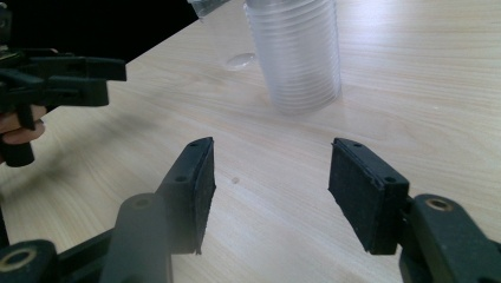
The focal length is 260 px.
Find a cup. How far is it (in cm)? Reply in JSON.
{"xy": [293, 24], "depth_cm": 18.6}
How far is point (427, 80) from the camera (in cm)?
21.8
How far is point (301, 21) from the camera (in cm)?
18.5
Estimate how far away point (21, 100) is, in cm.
19.2
